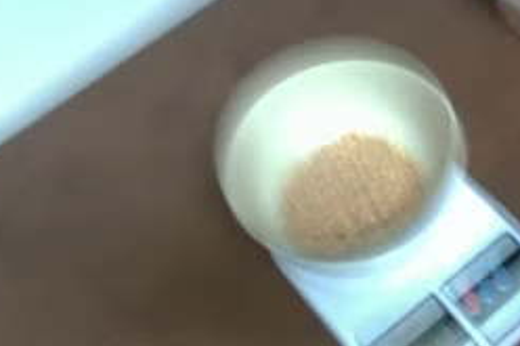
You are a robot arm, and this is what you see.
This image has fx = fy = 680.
**If the scale at 468,323 slid sideways at a constant speed, which way, left or right, would get it out of the photo later?**
Left

**Drag the beans horizontally toward the nearest side edge of the frame. Which of its sides is at the front, left or right?**
Right

**Placing a thin print of this photo face down on a lightbox and looking down through the paper, which side would the scale at 468,323 appear on: left or right?**
Left

